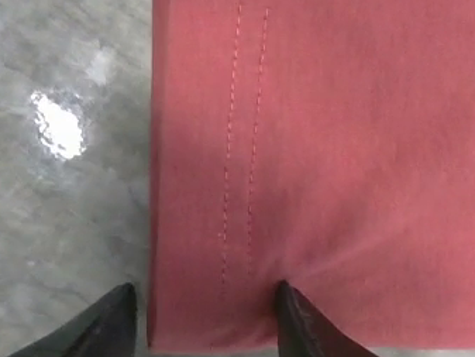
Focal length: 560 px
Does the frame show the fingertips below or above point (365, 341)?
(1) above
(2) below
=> 1
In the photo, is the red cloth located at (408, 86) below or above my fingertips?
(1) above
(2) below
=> 1
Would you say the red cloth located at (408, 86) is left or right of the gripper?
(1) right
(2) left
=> 1
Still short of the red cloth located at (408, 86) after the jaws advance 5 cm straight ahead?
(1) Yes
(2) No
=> 2
